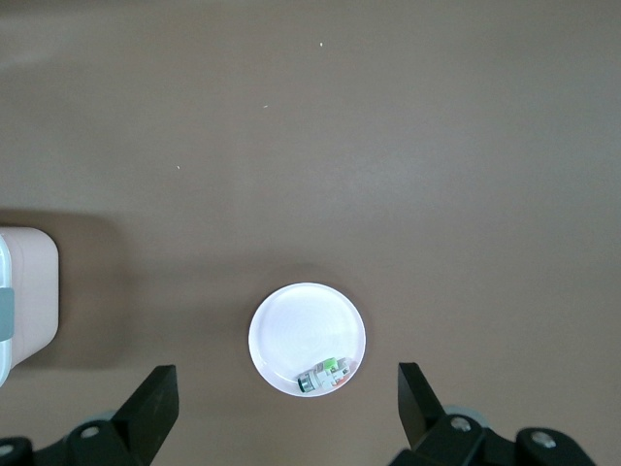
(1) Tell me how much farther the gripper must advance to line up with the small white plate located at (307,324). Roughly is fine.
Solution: Around 43 cm
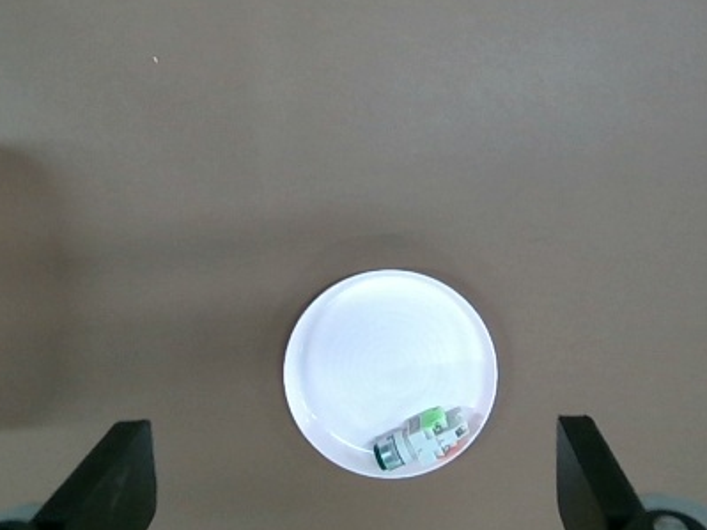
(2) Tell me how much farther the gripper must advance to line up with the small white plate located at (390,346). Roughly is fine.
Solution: Around 43 cm
